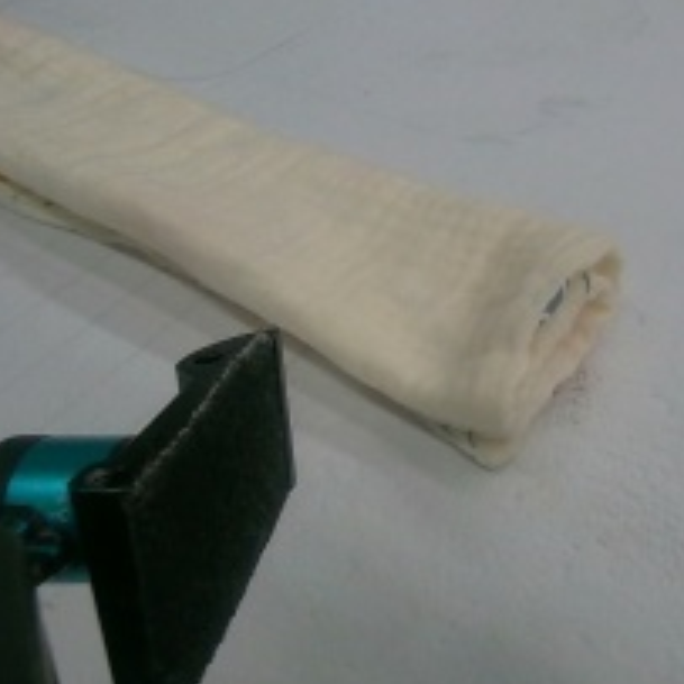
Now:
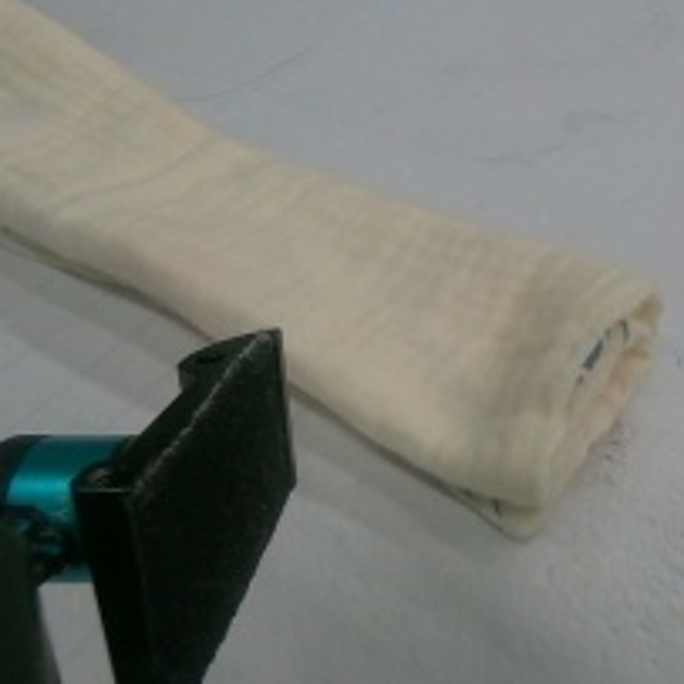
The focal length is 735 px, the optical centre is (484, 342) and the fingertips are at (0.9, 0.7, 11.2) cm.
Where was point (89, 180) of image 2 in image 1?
[100, 146]
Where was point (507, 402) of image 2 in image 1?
[477, 345]
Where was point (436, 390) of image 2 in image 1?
[416, 337]
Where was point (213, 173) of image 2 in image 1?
[213, 143]
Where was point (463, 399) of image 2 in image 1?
[440, 345]
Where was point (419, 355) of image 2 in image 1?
[400, 305]
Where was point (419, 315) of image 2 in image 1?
[401, 270]
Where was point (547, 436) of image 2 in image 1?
[511, 369]
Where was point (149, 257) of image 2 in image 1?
[155, 214]
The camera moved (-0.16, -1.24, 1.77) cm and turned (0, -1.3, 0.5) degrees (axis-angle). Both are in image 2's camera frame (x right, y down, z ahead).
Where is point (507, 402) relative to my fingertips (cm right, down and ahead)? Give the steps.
Match in image 1: (477, 345)
Lens distortion: small
Without the rotation = (477, 345) rotated by (0, 1.3, -0.5) degrees = (494, 345)
Disparity in y = 345 - 402 = -57 px
Pixels from centre = 345 - 342 = 3 px
Depth = (focal length * move down - pixels from centre * move ahead) / disparity = (735 * (-1.24) - 3 * 1.77) / (-57) = (-911.4 - 5.31) / (-57) = -916.71 / (-57) = 16.1 cm
Right of the camera = (x - centre x) * depth / focal length = (507 - 484) * 16.1 / 735 = 0.5 cm
Down from the camera = (y - centre y) * depth / focal length = (402 - 342) * 16.1 / 735 = 1.3 cm
Offset = (right, down, depth) - fingertips = (0.5, 1.3, 16.1) - (0.9, 0.7, 11.2) = (-0.4, 0.6, 4.9) cm
Between the fingers? no
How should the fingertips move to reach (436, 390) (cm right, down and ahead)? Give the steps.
Match in image 1: (416, 337)
Lens distortion: small
Without the rotation = (416, 337) rotated by (0, 1.3, -0.5) degrees = (433, 338)
Disparity in y = 338 - 390 = -52 px
Pixels from centre = 338 - 342 = -4 px
Depth = (focal length * move down - pixels from centre * move ahead) / disparity = (735 * (-1.24) - (-4) * 1.77) / (-52) = (-911.4 - (-7.08)) / (-52) = -904.32 / (-52) = 17.4 cm
Right of the camera = (x - centre x) * depth / focal length = (436 - 484) * 17.4 / 735 = -1.1 cm
Down from the camera = (y - centre y) * depth / focal length = (390 - 342) * 17.4 / 735 = 1.1 cm
Offset = (right, down, depth) - fingertips = (-1.1, 1.1, 17.4) - (0.9, 0.7, 11.2) = (-2.0, 0.4, 6.2) cm
Between the fingers? no
